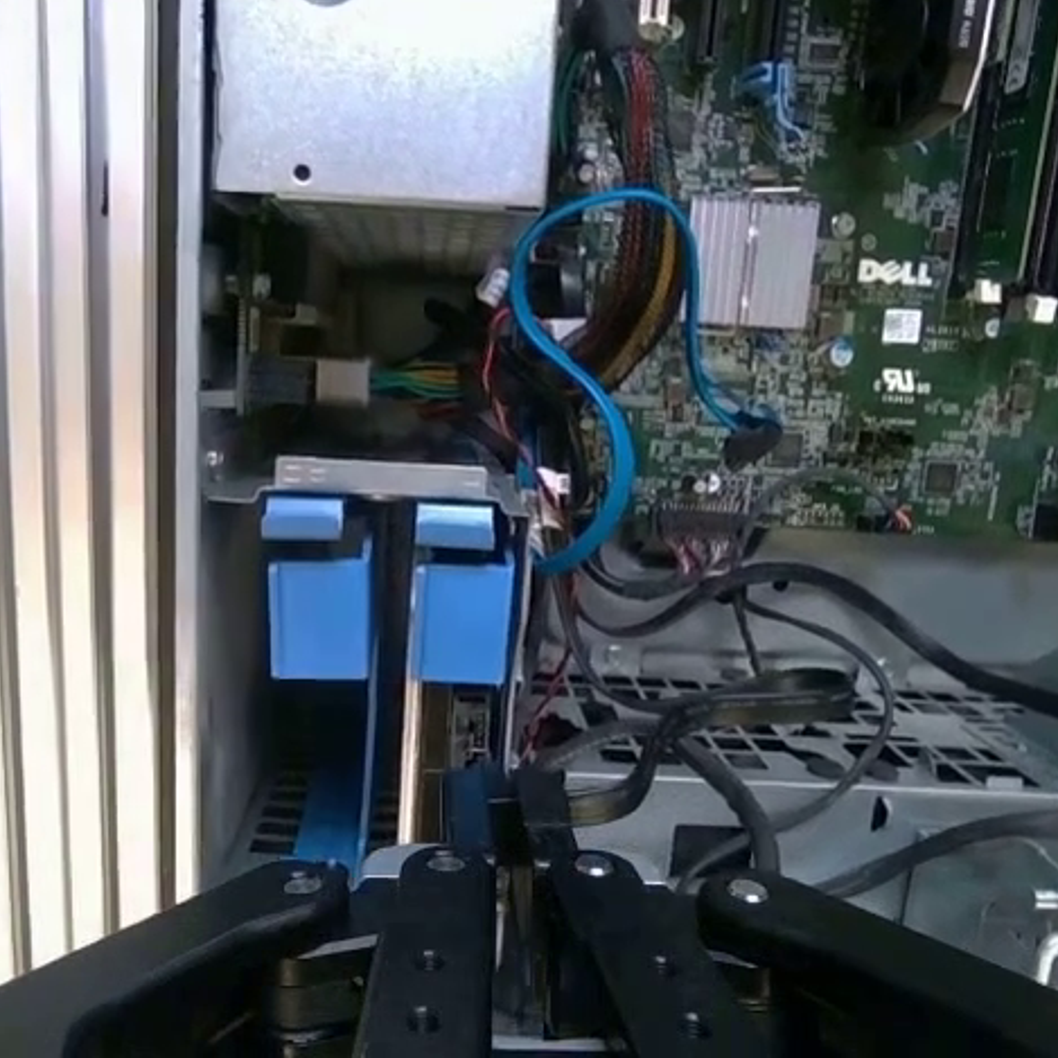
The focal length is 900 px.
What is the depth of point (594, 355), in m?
0.262
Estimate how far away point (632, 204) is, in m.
0.240
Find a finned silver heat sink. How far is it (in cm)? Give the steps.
Position in the image: (752, 256)
Opposite edges: (748, 328), (756, 193)
Size in the image = sqrt((756 - 748)^2 + (328 - 193)^2) = 135 px
True size ≈ 4.5 cm
Depth = focal length * true size / size in the image = 900 * 4.5 / 135 = 30.0 cm
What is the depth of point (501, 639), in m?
0.193
